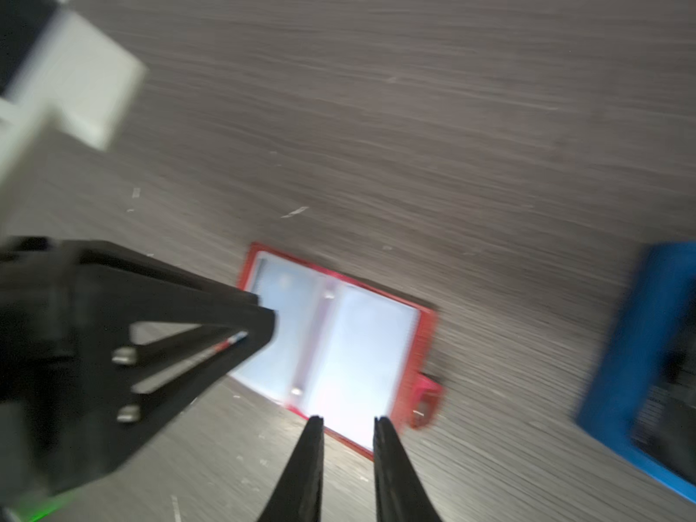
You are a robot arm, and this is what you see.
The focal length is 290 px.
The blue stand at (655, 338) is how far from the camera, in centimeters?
Its depth is about 14.7 centimeters.
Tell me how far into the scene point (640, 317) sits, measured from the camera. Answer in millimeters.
155 millimeters or so.
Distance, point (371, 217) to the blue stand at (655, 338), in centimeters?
It comes to 17.4 centimeters.
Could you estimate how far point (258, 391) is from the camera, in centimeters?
Depth: 22.8 centimeters.
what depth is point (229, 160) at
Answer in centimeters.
Somewhere near 27.4 centimeters.
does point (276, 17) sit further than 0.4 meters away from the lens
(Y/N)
N
